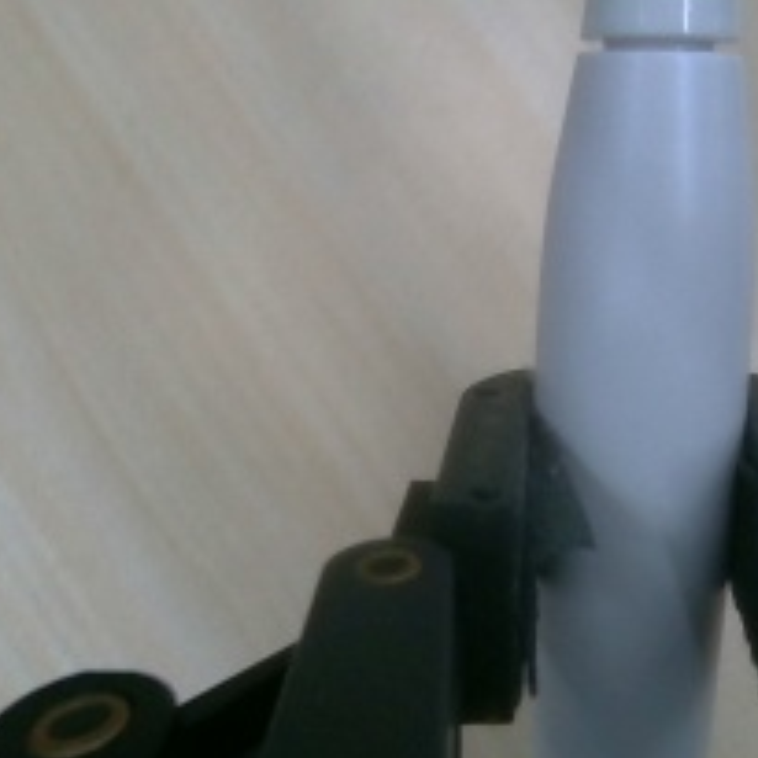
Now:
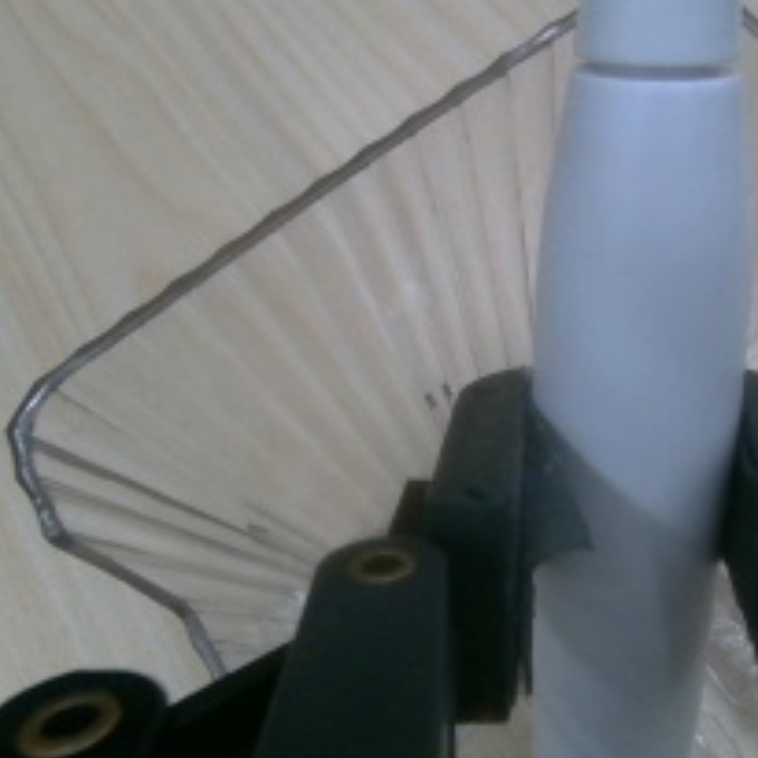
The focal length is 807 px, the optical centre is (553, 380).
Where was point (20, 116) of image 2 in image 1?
out of view
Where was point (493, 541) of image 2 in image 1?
on the gripper
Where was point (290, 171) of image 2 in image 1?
out of view
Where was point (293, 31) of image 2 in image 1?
out of view
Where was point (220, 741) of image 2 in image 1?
on the gripper
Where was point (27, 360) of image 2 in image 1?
out of view
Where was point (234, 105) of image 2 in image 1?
out of view
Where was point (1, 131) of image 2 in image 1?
out of view
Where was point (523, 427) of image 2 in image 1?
on the gripper
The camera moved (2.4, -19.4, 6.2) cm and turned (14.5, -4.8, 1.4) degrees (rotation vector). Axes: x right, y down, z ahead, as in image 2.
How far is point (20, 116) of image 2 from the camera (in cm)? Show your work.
In image 1: out of view, so can't triangulate
Depth ≈ 22.3 cm
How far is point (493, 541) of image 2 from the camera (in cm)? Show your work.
In image 1: it moves with the camera, so can't triangulate
Depth ≈ 7.2 cm
